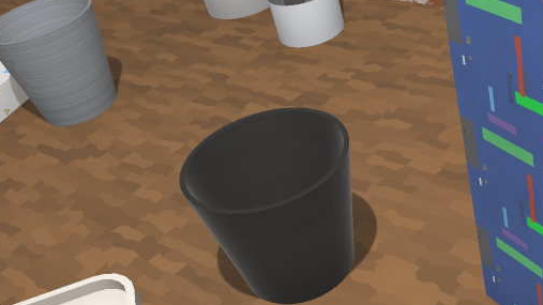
Query: Report the depth value at the cup @ <271, 170>.
Result: 446 mm.
Query: Which is the closer of the two, the spot at pixel <24, 279> or the spot at pixel <211, 214>?
Result: The spot at pixel <211, 214>.
Query: Could you work out the distance between the cup @ <271, 170> and the spot at pixel <24, 279>?
Result: 179 mm.
Query: Compute the depth of the spot at pixel <424, 112> in camera coordinates.
Result: 531 mm.
Query: Could you figure out which of the spot at pixel <436, 67> and the spot at pixel <337, 122> is farther away?
Result: The spot at pixel <436, 67>.
Query: Please estimate how far the spot at pixel <231, 201> lies from the spot at pixel <424, 112>.
Result: 170 mm.
Query: Is distance camera to the spot at pixel <531, 26> smaller than 120 mm? True or false?
Result: False.
Query: please estimate depth for the spot at pixel <231, 201>
Result: 438 mm.
